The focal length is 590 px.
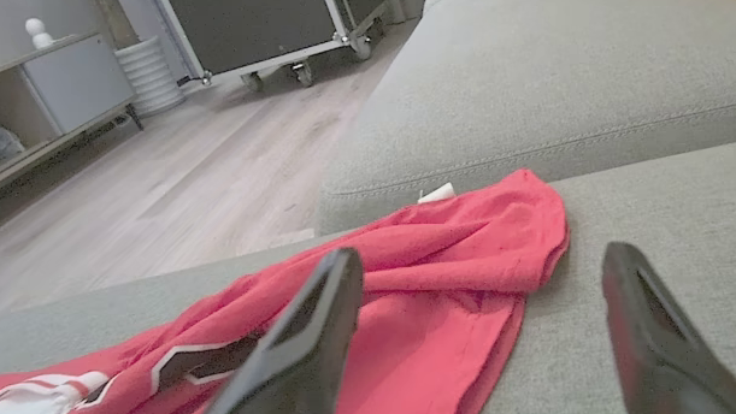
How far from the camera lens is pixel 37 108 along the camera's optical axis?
102.82 inches

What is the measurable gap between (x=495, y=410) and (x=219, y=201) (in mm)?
1625

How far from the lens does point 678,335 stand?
0.081m

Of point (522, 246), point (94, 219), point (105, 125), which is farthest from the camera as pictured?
point (105, 125)

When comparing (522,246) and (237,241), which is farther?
(237,241)

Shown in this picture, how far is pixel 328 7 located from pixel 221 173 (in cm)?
95.2

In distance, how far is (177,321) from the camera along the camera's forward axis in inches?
12.15

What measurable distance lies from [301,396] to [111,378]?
24.6 centimetres

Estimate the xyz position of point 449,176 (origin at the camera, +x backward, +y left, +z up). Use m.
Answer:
(-0.562, -0.078, 0.029)

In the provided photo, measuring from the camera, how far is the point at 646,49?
0.578 meters

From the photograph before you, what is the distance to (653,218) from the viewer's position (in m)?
0.291

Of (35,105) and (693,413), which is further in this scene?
(35,105)

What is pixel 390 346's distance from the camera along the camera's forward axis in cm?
25.7

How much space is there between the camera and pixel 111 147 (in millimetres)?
2949

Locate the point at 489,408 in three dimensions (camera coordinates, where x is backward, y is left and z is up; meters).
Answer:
(-0.216, -0.045, -0.075)

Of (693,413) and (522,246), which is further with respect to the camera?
(522,246)

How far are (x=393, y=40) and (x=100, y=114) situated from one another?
4.579 ft

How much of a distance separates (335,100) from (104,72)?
119.6cm

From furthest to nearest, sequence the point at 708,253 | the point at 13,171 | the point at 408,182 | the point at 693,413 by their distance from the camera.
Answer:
the point at 13,171 > the point at 408,182 > the point at 708,253 > the point at 693,413

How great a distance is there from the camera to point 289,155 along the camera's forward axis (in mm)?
1935

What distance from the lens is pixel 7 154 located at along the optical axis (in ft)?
8.530

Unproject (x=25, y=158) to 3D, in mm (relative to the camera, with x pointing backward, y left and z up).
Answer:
(-2533, 1302, 187)

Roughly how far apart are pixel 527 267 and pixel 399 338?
0.209 feet
